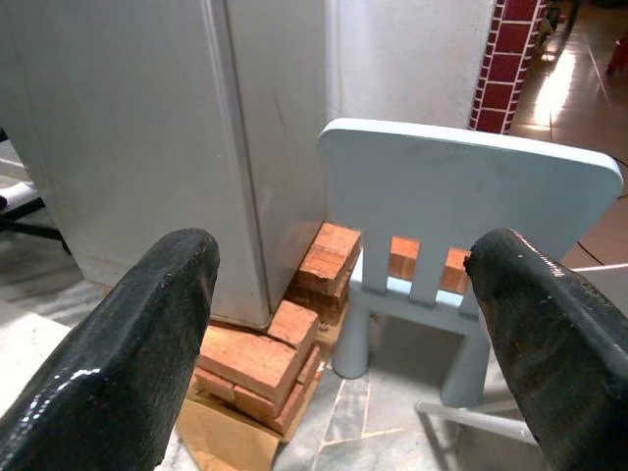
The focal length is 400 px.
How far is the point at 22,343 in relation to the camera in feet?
3.293

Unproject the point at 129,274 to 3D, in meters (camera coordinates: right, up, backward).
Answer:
(-0.035, -0.008, -0.076)

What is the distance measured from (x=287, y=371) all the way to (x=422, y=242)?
343mm

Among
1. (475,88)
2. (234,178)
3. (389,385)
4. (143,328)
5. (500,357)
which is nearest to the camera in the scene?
(143,328)

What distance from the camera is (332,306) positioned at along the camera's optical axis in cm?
92.8

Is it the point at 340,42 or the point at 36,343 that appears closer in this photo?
the point at 340,42

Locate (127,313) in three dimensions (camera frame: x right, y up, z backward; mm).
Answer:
(-30, -13, -64)

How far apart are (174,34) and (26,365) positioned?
913 millimetres

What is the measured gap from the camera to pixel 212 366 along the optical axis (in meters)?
0.743

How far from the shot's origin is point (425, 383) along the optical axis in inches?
33.61

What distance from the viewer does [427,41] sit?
0.703 meters

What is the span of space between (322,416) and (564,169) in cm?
64.5

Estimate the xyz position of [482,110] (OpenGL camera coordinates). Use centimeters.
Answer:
(30.4, 21.8, -71.4)

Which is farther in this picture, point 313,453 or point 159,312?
point 313,453

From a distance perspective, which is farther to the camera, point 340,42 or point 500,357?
point 340,42

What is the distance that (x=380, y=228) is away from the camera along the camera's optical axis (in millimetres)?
581

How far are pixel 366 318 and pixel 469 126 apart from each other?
1.364ft

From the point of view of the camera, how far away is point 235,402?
774 mm

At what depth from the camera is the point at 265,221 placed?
0.645m

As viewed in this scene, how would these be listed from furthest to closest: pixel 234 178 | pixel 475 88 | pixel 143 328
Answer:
pixel 475 88 → pixel 234 178 → pixel 143 328

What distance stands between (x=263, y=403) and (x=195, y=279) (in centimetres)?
72.3

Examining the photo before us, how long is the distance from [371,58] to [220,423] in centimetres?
75.5

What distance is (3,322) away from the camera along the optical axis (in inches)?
42.01
